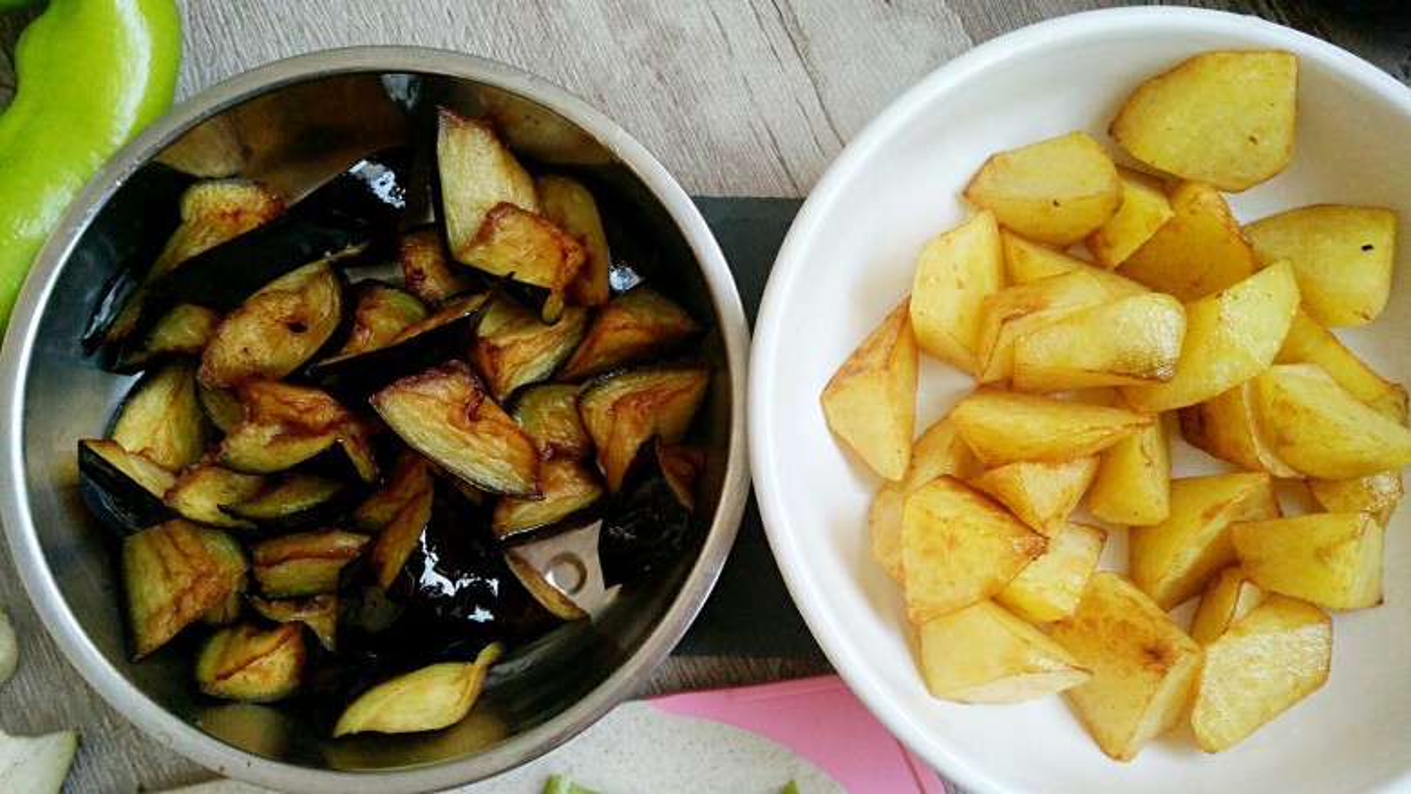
The sliced vegetable piece seen at (299, 234) has a depth from the camera of 41.6 cm.
In the real scene, the golden potato wedge seen at (1039, 427) and the sliced vegetable piece seen at (299, 234) are separated by 19.1 cm, point to point.
Comparing pixel (17, 617) with the golden potato wedge seen at (1039, 427), the object at greater depth is pixel (17, 617).
Measured from the camera, pixel (447, 581) is 40.4 cm away.
Pixel (447, 581) and pixel (17, 617) are 14.4 cm apart.
The z-distance from the camera to pixel (1003, 272) is 41.6 cm.
In camera coordinates, pixel (858, 567) has a depth of 41.5 cm.
